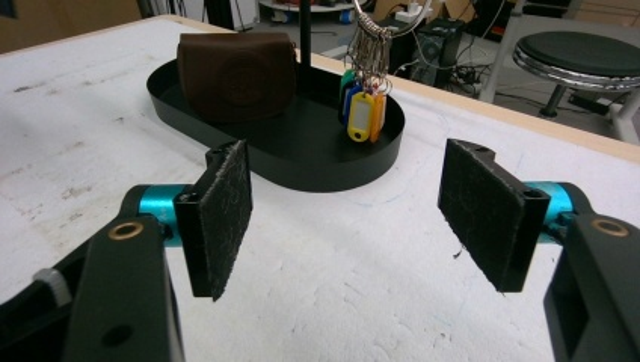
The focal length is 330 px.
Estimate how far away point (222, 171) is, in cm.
9.0
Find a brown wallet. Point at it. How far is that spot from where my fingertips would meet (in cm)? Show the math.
Where the fingertips would meet: pixel (345, 199), depth ≈ 11.2 cm
Brown wallet: pixel (236, 67), depth ≈ 30.2 cm
Forward = object depth − fingertip depth = 30.2 − 11.2 = 19.0 cm
Right of the fingertips ≈ -8.6 cm
Down from the fingertips ≈ -11.1 cm
Straight-line distance = √(forward² + right² + down²) = √(19.0² + (-8.6)² + (-11.1)²) = 23.6 cm
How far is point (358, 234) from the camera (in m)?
0.235
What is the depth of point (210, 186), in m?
0.081
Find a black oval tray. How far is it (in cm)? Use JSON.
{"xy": [305, 154], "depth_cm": 30.4}
